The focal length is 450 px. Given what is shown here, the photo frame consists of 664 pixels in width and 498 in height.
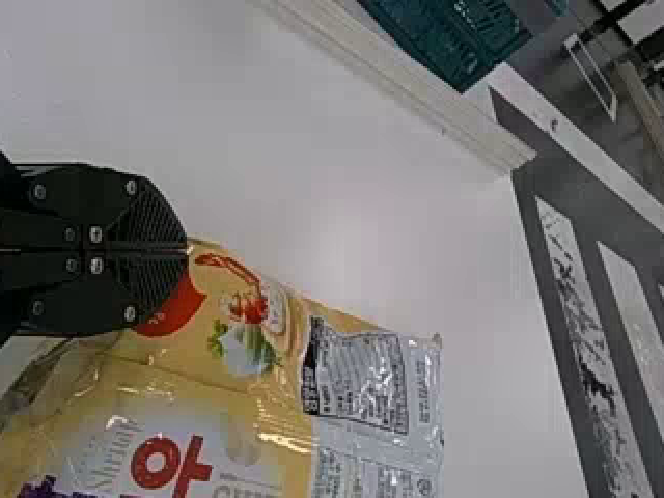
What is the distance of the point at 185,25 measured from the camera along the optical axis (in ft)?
1.150

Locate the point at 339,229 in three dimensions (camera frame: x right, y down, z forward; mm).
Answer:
(6, -16, 363)

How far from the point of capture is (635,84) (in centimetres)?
671.4

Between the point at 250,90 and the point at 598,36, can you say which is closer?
the point at 250,90

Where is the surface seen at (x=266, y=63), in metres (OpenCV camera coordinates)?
(-0.058, -0.164, 0.395)

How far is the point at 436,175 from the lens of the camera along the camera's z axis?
1.640 ft

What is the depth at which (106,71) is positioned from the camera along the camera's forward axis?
0.940ft

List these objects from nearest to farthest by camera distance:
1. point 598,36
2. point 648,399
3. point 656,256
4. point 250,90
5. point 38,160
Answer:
1. point 38,160
2. point 250,90
3. point 648,399
4. point 656,256
5. point 598,36

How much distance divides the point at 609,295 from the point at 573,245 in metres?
0.383

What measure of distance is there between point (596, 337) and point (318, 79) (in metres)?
2.526

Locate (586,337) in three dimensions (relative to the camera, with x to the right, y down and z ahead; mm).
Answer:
(1320, 459, 2344)

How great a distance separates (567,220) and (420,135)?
2.756 m

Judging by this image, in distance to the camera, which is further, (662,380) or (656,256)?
(656,256)

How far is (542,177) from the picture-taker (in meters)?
2.928

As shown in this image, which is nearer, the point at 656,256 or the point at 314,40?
the point at 314,40

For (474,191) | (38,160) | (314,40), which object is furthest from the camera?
(474,191)

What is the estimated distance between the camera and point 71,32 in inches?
11.12

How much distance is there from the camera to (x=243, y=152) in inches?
13.13

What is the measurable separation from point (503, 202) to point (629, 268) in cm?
331.2

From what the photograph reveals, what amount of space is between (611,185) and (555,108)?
2.717 ft

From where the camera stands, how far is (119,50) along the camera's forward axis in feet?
0.983

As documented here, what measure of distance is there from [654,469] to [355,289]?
103.29 inches

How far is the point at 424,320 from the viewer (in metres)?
0.382
